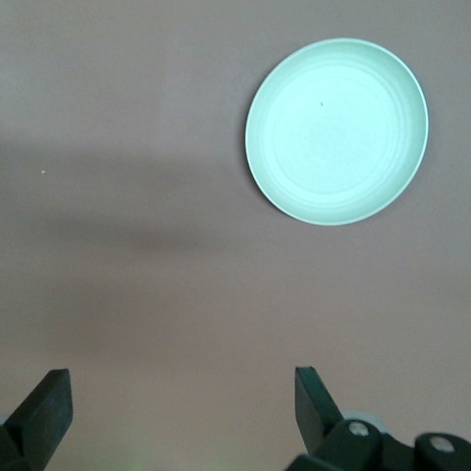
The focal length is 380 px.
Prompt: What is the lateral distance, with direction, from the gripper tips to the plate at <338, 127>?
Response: My estimate is 18.0 centimeters to the right.

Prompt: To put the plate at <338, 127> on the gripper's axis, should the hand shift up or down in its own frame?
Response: You'd move up.

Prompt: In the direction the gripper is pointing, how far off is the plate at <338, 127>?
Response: It's 33.9 centimeters.

